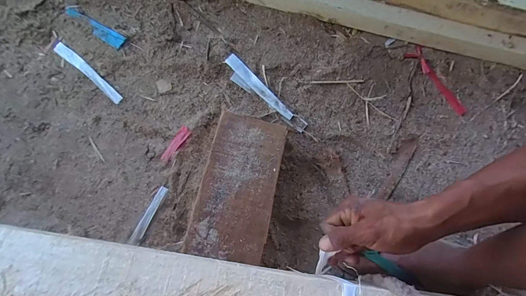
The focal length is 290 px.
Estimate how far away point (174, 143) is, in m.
0.545
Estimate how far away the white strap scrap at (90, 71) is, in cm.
57.7
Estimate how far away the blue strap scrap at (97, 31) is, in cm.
59.1
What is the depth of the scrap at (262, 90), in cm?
58.8
